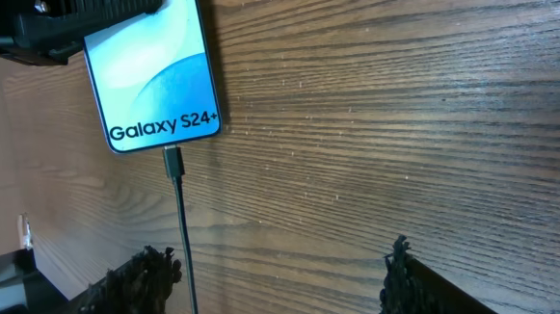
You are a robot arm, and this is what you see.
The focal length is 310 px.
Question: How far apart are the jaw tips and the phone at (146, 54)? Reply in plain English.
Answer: The gap between the jaw tips and the phone at (146, 54) is about 6.7 in.

